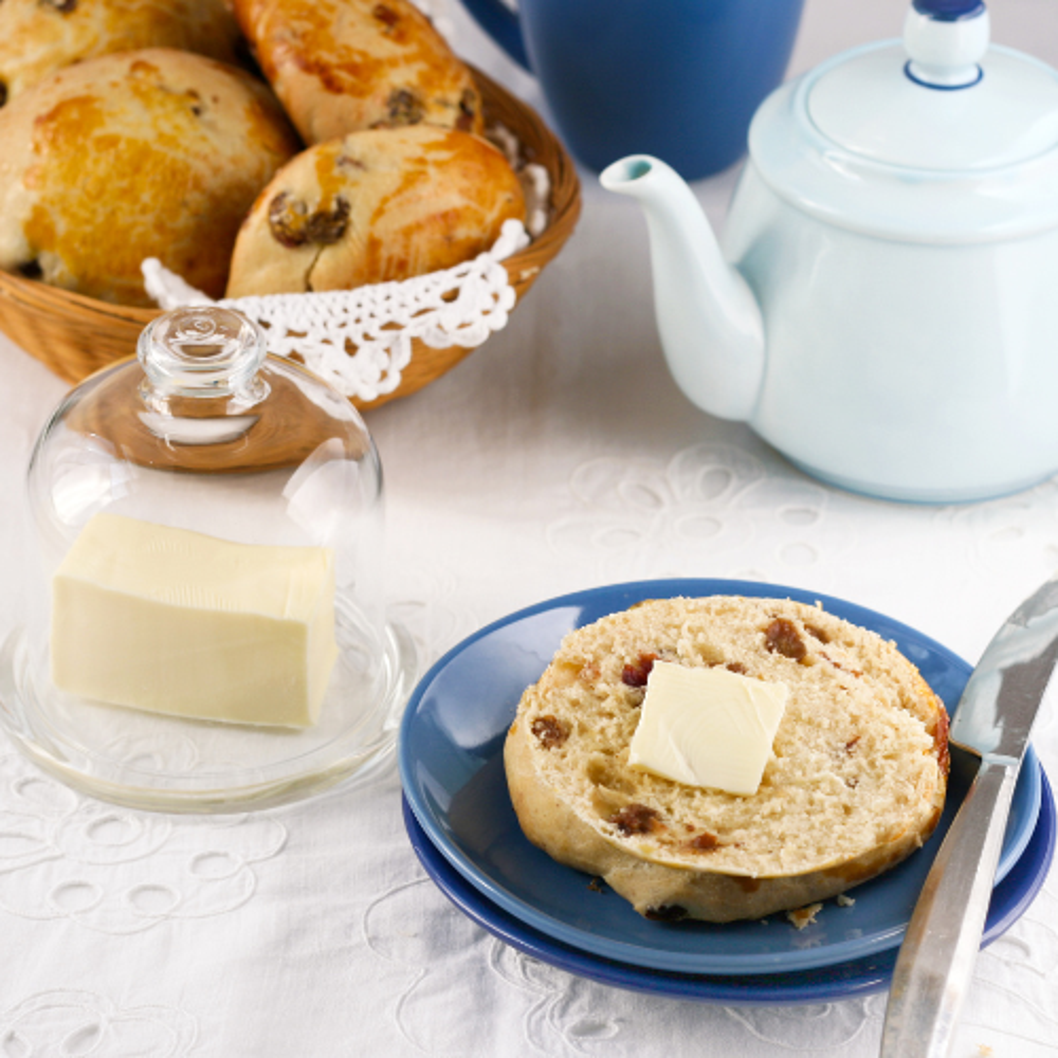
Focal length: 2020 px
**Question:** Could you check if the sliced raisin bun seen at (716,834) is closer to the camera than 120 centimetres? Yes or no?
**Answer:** yes

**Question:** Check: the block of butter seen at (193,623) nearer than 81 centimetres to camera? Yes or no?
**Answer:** yes

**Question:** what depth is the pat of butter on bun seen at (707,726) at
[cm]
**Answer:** 48.9

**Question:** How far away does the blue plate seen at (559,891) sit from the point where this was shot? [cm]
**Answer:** 47.9

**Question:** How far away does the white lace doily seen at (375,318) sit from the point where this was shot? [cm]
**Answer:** 61.5

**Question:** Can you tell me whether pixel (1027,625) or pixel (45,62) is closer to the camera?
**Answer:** pixel (1027,625)

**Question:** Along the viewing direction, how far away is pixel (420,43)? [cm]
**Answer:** 67.8

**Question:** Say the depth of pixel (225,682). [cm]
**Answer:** 53.9

